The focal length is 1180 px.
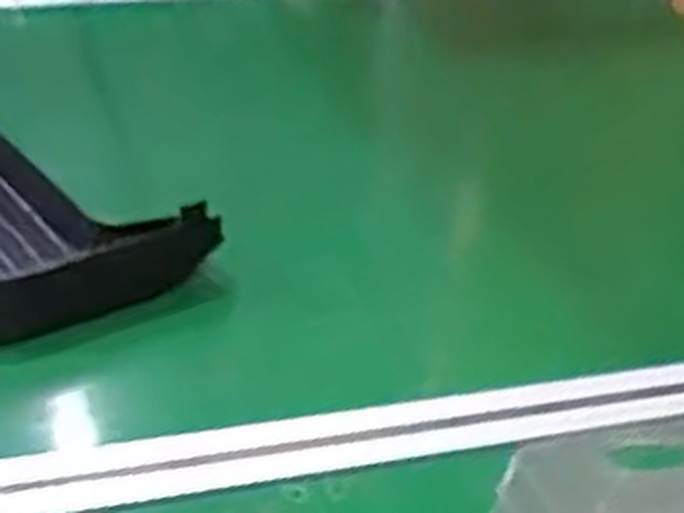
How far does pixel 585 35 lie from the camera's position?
4.046ft

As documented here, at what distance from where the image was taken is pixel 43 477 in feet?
1.77

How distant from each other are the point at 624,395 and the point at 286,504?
205 millimetres

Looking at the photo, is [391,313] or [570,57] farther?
[391,313]

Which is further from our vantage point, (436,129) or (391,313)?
(391,313)

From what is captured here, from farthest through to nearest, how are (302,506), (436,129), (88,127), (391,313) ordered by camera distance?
1. (391,313)
2. (436,129)
3. (88,127)
4. (302,506)

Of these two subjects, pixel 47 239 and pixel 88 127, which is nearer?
pixel 47 239

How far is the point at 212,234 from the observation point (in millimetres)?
683

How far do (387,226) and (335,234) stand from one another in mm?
62

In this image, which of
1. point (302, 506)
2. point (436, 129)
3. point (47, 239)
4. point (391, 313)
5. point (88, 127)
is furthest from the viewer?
point (391, 313)

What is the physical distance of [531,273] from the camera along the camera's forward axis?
4.783 feet

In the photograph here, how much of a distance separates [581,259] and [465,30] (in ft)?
1.22

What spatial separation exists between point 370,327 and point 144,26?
1.731 ft

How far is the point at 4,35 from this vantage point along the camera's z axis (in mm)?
1062

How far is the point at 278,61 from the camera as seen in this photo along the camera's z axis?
1.20 m

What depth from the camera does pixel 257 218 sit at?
134.5cm

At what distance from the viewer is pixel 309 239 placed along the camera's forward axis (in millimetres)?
1402

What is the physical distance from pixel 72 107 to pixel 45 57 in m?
0.07

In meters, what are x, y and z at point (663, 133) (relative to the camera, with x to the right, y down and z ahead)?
(0.360, -0.138, 1.363)

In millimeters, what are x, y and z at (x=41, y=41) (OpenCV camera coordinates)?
(-278, -198, 1084)

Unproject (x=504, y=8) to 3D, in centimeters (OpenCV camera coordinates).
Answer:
(15.8, -24.3, 118.8)

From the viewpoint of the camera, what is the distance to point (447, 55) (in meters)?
1.24

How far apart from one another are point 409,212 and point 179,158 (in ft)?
0.97
